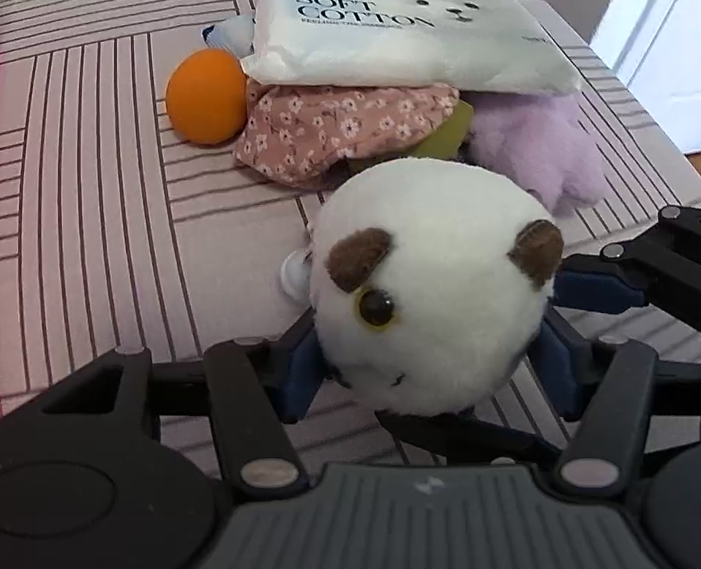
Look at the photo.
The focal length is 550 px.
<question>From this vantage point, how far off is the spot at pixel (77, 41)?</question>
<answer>10.5in</answer>
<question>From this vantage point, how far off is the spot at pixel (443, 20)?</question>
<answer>8.1in</answer>
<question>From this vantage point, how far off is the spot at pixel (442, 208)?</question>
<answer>4.9in</answer>
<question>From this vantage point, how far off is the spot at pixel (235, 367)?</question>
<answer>4.0in</answer>
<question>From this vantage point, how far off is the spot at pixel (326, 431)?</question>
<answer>7.4in</answer>
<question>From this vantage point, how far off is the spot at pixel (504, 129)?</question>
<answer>8.7in</answer>
